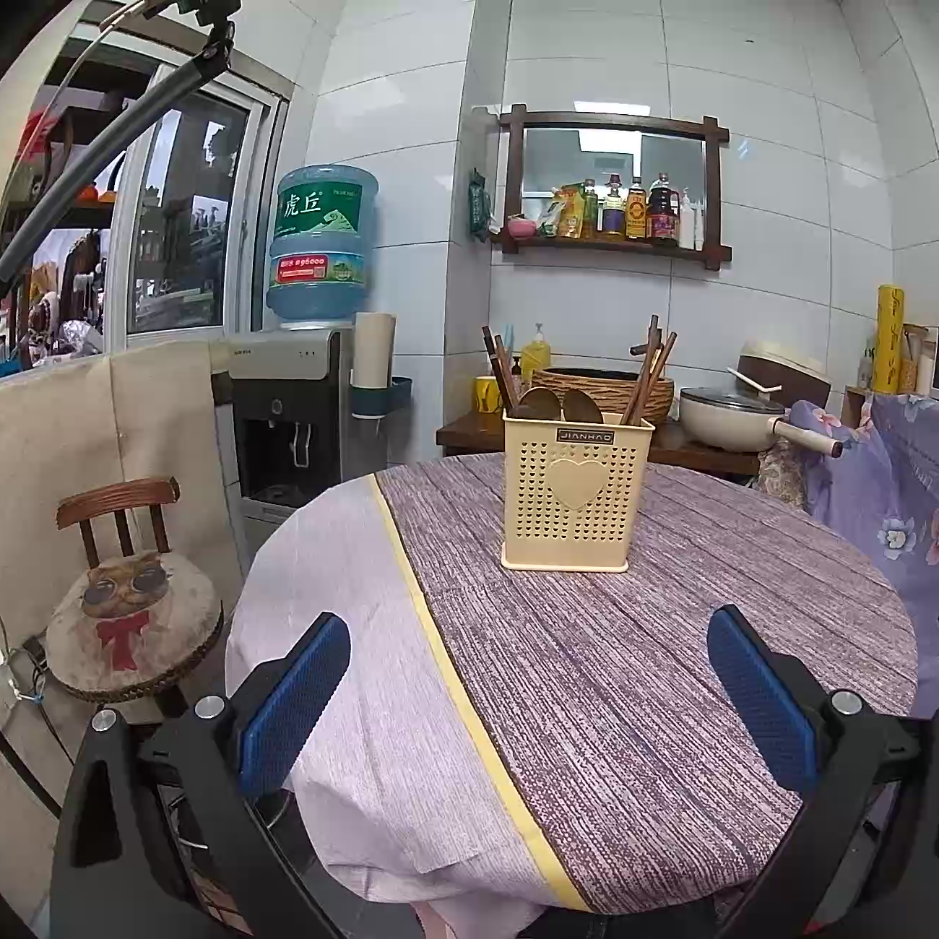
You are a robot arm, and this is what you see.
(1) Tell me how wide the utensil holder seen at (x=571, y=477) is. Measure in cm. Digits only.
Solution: 13.1
